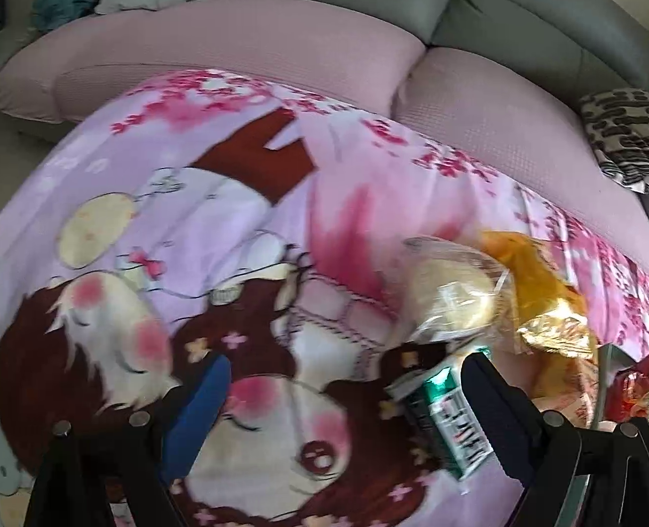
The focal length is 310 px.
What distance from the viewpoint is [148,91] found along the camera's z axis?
0.843 ft

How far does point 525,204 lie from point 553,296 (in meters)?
0.160

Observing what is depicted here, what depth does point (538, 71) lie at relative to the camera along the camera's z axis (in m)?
0.539

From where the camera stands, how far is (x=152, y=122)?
0.747 feet

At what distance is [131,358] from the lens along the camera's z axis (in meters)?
0.137

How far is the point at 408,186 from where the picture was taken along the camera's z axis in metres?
0.234

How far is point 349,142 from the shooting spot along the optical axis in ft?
0.813

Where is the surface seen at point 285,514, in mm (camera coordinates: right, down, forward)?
(-22, 124, 113)

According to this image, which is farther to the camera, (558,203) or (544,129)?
(544,129)

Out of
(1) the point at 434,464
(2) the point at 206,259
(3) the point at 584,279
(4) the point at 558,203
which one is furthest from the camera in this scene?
(4) the point at 558,203

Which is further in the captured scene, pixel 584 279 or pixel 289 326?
pixel 584 279

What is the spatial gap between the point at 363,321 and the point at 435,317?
4.8cm

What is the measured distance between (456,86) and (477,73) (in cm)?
14.8

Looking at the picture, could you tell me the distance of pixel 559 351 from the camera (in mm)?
134

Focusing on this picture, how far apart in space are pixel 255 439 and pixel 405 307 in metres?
0.101

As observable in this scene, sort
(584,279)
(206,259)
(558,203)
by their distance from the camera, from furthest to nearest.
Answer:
(558,203)
(584,279)
(206,259)

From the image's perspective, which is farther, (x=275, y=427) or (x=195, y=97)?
(x=195, y=97)

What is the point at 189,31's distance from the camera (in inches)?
15.99

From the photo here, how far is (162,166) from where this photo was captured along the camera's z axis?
7.84 inches

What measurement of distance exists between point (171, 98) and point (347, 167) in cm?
20.2

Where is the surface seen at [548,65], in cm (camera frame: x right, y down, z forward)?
(58.2, -53.8, 51.7)

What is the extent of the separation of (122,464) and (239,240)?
5.65 inches

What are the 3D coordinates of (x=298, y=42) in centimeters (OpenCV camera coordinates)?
(-4.9, -35.9, 39.9)
